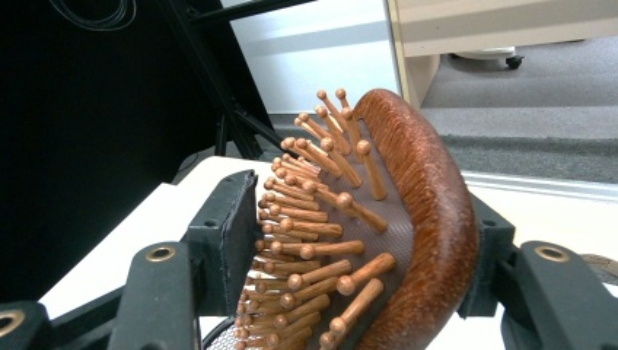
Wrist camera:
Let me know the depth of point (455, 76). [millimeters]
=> I'd say 1637 millimetres.
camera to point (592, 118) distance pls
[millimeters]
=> The camera is 1151 millimetres from point (592, 118).
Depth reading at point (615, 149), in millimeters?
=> Roughly 1035 millimetres from the viewpoint.
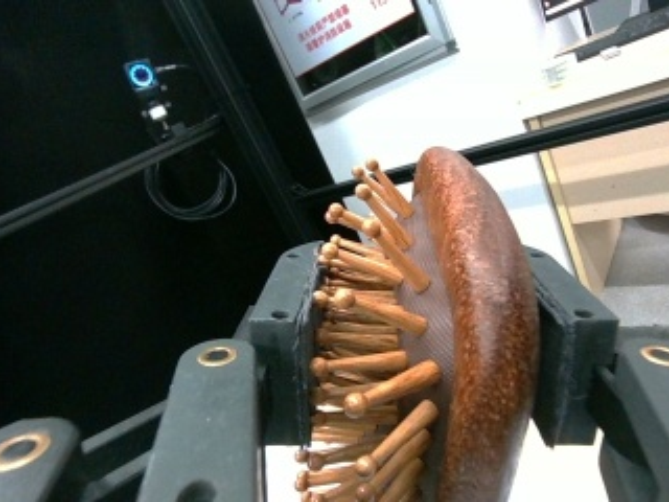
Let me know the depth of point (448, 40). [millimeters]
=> I'd say 1180 millimetres.
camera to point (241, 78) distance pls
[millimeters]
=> The camera is 1360 millimetres from point (241, 78).
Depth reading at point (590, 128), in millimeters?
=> Roughly 846 millimetres from the viewpoint.
